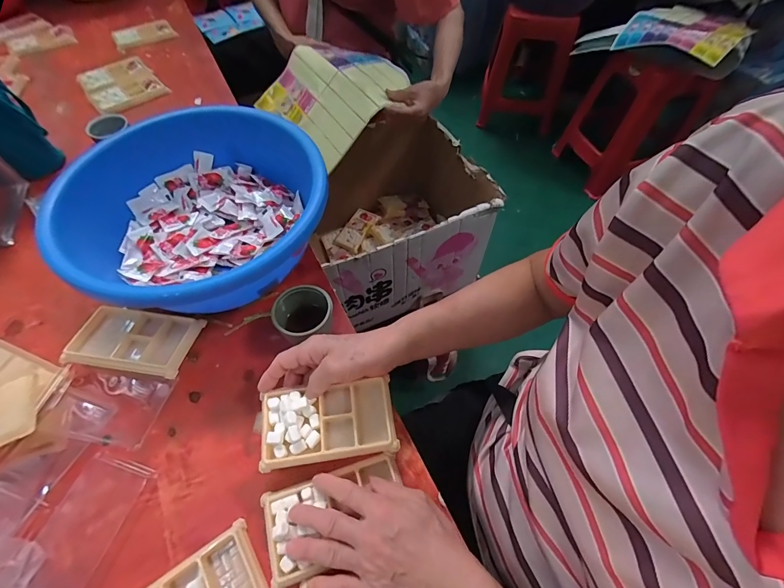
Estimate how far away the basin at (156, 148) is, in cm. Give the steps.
Endpoints: (39, 210), (324, 210)
Real span ≈ 37.7 cm
Apparent span = 324 - 39 = 285 px
Focal length ≈ 360 px
Distance from the camera = focal length * real span / apparent span = 360 * 37.7 / 285 = 47.6 cm
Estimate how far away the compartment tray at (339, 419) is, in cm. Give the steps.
Endpoints: (261, 432), (393, 412)
Real span ≈ 13.8 cm
Apparent span = sqrt((393 - 261)^2 + (432 - 412)^2) = 134 px
Distance from the camera = focal length * real span / apparent span = 360 * 13.8 / 134 = 37.1 cm
